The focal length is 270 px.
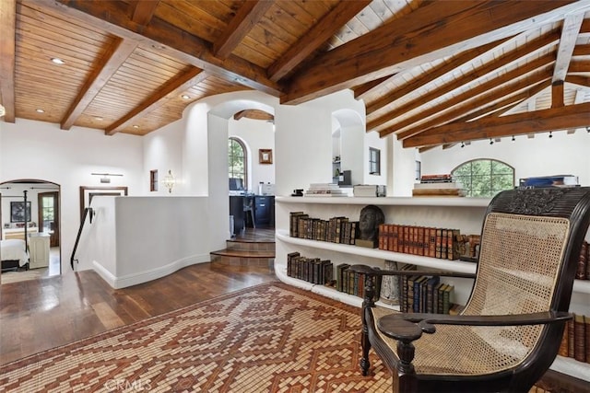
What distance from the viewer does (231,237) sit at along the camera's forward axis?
523cm

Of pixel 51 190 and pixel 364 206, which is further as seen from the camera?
pixel 51 190

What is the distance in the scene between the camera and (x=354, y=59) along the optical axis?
2.83 metres

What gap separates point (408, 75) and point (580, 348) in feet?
12.3

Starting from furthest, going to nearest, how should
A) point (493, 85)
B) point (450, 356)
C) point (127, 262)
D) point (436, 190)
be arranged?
point (493, 85)
point (127, 262)
point (436, 190)
point (450, 356)

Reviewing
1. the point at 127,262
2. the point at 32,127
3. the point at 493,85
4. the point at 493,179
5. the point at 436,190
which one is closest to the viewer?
the point at 436,190

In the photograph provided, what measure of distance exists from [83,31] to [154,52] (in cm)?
65

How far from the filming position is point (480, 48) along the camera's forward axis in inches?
138

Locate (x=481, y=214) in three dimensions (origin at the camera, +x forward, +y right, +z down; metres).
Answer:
(2.25, 1.54, 0.15)

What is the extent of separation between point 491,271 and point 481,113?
24.3 ft

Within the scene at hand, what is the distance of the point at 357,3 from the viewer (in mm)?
2289

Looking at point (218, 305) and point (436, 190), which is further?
point (218, 305)

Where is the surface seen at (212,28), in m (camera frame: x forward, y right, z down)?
(2.61, -0.79, -1.61)

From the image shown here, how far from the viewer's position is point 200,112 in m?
4.87

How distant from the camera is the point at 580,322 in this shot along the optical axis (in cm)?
169

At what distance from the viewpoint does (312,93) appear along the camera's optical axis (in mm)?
3307

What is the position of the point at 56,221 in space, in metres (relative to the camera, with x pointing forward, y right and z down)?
(10.87, -9.50, 0.99)

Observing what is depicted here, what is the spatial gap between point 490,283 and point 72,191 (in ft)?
26.9

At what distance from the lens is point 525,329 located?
1.25m

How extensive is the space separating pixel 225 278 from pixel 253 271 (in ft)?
1.49

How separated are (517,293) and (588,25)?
4381 mm

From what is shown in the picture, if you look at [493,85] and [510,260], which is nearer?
[510,260]

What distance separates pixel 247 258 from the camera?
4445 mm
